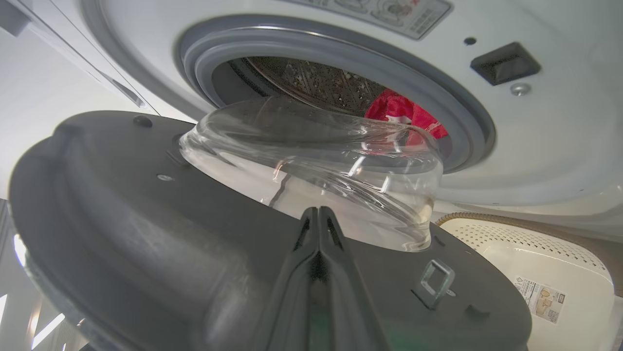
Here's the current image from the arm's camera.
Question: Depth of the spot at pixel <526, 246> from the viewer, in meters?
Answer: 0.432

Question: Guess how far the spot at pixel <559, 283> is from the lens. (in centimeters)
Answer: 41.8

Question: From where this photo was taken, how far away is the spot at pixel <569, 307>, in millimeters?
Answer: 393

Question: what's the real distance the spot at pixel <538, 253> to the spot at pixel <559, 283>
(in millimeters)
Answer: 62

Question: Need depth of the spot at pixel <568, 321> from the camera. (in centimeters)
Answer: 38.8

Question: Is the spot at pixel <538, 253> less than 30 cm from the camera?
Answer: no

